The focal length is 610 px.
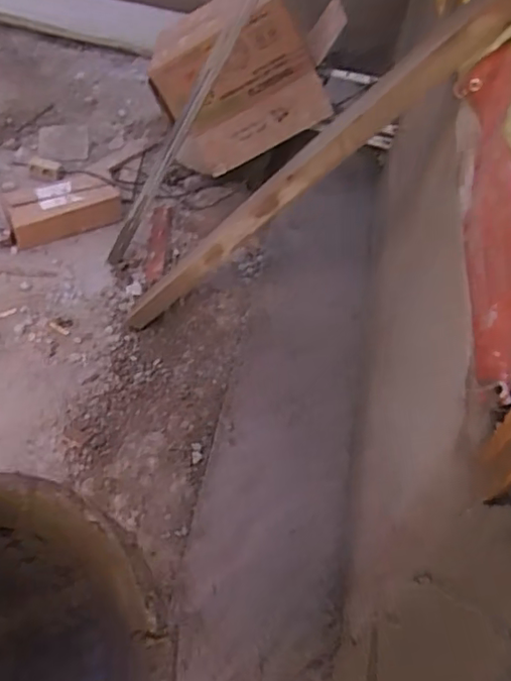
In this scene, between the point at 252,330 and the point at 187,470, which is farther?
the point at 252,330

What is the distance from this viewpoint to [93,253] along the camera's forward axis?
172.2 cm

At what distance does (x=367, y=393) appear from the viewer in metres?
1.360

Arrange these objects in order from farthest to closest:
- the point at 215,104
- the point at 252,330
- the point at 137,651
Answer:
the point at 215,104 > the point at 252,330 > the point at 137,651

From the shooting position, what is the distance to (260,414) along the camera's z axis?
1371 mm

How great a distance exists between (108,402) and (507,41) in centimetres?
110.2

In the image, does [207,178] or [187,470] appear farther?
[207,178]

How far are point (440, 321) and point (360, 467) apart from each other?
34.9cm

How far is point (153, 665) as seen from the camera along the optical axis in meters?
0.595

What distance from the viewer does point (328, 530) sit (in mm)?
1217

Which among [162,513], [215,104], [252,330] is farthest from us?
[215,104]

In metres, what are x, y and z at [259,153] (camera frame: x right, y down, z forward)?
(0.012, -0.534, 1.731)

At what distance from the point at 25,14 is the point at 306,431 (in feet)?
6.217

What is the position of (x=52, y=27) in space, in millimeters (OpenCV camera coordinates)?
(-745, -1150, 2173)

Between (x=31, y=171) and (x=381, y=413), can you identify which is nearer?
(x=381, y=413)

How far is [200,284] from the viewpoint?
1.615 meters

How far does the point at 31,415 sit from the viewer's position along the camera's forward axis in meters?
1.426

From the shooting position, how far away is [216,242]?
48.92 inches

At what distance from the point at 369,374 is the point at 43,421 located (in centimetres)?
75.4

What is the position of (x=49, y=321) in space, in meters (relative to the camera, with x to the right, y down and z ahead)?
(-0.535, -0.050, 1.581)

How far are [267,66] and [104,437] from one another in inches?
40.85

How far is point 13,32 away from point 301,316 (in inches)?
64.05

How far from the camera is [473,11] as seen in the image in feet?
2.745
